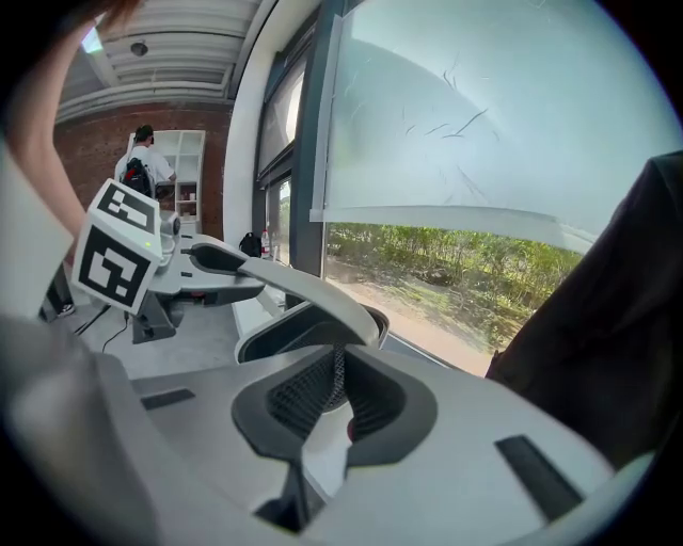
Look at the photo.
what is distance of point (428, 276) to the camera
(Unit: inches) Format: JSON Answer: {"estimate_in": 14.5}
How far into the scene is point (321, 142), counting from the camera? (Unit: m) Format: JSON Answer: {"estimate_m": 0.532}
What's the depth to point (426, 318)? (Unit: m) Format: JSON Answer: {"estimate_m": 0.380}
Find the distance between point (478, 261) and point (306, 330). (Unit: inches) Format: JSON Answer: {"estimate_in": 15.2}
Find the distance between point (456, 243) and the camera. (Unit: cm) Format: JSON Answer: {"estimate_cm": 30.4}
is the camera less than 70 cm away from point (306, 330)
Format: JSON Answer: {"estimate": true}
